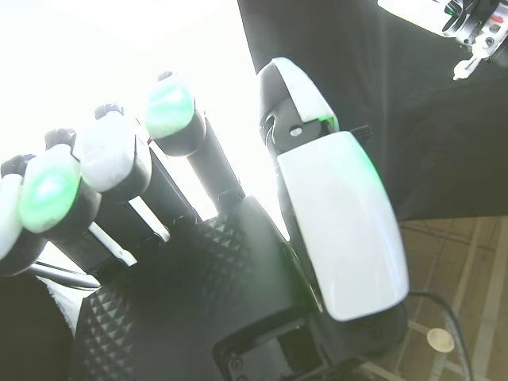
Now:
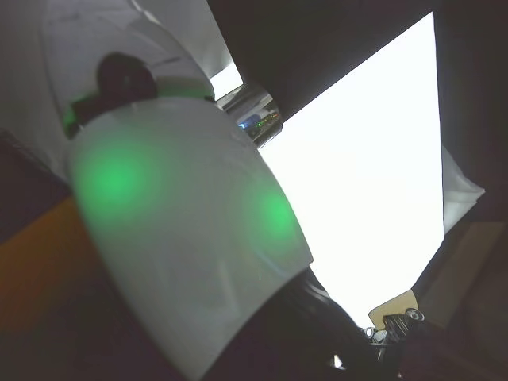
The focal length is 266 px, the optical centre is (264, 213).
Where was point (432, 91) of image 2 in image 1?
[250, 95]
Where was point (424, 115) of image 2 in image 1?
[241, 114]
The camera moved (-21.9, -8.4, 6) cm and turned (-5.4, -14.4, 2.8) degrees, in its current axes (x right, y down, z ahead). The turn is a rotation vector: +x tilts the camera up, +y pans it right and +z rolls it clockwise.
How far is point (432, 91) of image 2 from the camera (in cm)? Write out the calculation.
Same point in image 1: (250, 95)
Lens distortion: too large to triangulate
Estimated depth ≈ 47.8 cm
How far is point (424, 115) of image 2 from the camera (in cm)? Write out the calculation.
Same point in image 1: (241, 114)
Lens distortion: too large to triangulate
Estimated depth ≈ 48.0 cm
